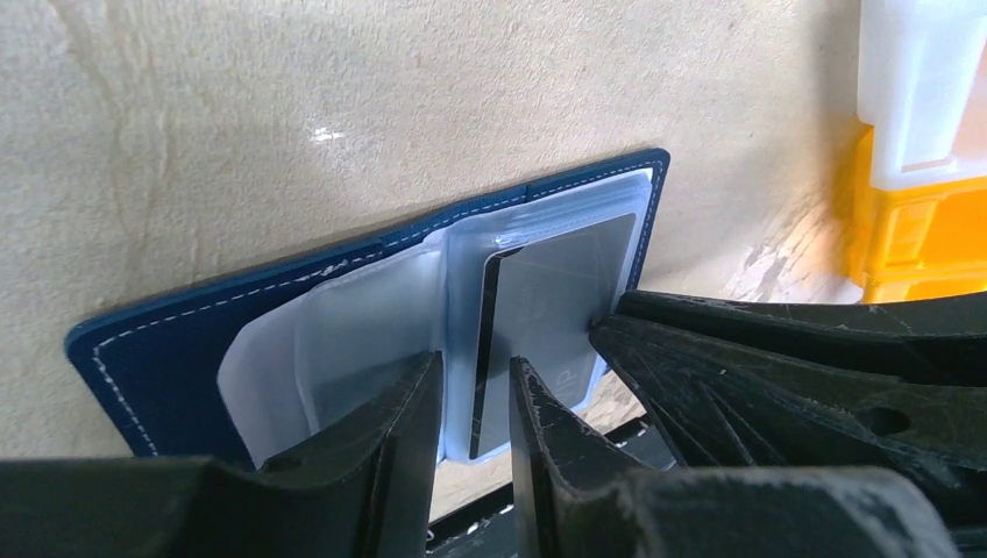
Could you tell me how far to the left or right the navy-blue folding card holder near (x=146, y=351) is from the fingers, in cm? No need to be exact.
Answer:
Left by 6 cm.
